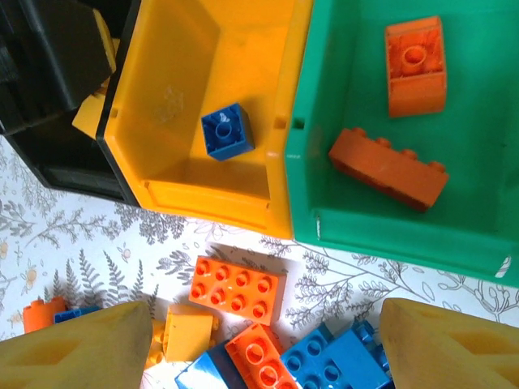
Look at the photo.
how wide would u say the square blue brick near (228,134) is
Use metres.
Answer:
Around 0.035 m across.
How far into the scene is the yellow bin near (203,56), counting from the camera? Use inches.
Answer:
10.2 in, roughly.
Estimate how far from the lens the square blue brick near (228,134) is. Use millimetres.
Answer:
229 mm or so.
